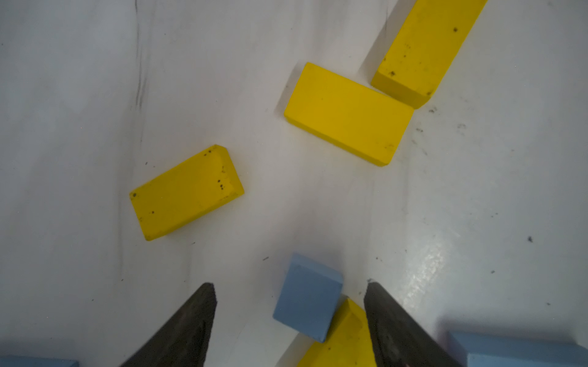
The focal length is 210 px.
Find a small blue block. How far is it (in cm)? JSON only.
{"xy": [313, 283], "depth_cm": 10.7}
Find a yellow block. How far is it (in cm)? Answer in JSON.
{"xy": [201, 184], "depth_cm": 11.4}
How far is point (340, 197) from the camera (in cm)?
11.8
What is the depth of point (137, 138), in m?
0.14
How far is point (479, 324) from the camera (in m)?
0.11
